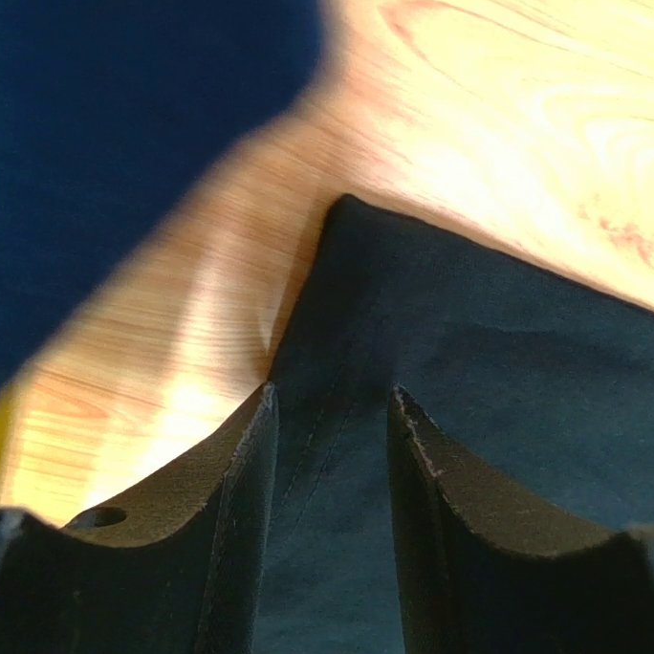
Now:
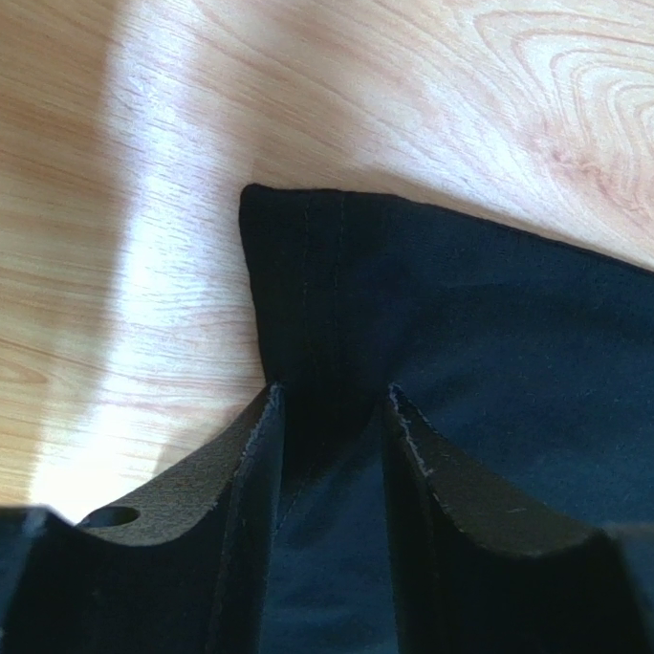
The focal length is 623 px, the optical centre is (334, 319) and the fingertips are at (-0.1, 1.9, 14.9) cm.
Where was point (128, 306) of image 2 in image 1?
[193, 349]
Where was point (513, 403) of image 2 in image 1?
[547, 442]
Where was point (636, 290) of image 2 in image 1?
out of view
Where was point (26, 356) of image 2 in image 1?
[89, 392]
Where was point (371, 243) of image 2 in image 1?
[443, 278]
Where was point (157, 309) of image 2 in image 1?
[220, 352]
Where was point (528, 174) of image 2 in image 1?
[578, 239]
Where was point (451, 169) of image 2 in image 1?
[511, 232]
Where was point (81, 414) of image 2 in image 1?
[135, 446]
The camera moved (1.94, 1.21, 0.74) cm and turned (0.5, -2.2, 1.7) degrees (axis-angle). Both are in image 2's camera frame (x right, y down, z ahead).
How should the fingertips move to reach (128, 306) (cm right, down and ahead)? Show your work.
Same point in image 1: (193, 349)
Lens distortion: small
Corrected for the turn = (193, 349) rotated by (-0.5, 2.2, -1.7) degrees = (219, 358)
Disparity in x = 219 - 128 = 91 px
Pixels from centre = 219 - 334 = -115 px
Depth = (focal length * move right - pixels from centre * move ahead) / disparity = (623 * 1.94 - (-115) * 0.74) / 91 = (1208.62 - (-85.1)) / 91 = 1293.72 / 91 = 14.2 cm
Right of the camera = (x - centre x) * depth / focal length = (128 - 334) * 14.2 / 623 = -4.7 cm
Down from the camera = (y - centre y) * depth / focal length = (306 - 319) * 14.2 / 623 = -0.3 cm
Offset = (right, down, depth) - fingertips = (-4.7, -0.3, 14.2) - (-0.1, 1.9, 14.9) = (-4.6, -2.2, -0.7) cm
Would the fingertips close on that exact spot? no
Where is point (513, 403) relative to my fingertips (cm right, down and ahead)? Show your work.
Same point in image 1: (547, 442)
Lens distortion: small
Corrected for the turn = (547, 442) rotated by (-0.5, 2.2, -1.7) degrees = (578, 443)
Disparity in x = 578 - 513 = 65 px
Pixels from centre = 578 - 334 = 244 px
Depth = (focal length * move right - pixels from centre * move ahead) / disparity = (623 * 1.94 - 244 * 0.74) / 65 = (1208.62 - 180.56) / 65 = 1028.06 / 65 = 15.8 cm
Right of the camera = (x - centre x) * depth / focal length = (513 - 334) * 15.8 / 623 = 4.5 cm
Down from the camera = (y - centre y) * depth / focal length = (403 - 319) * 15.8 / 623 = 2.1 cm
Offset = (right, down, depth) - fingertips = (4.5, 2.1, 15.8) - (-0.1, 1.9, 14.9) = (4.6, 0.2, 0.9) cm
Would the fingertips close on that exact spot? maybe
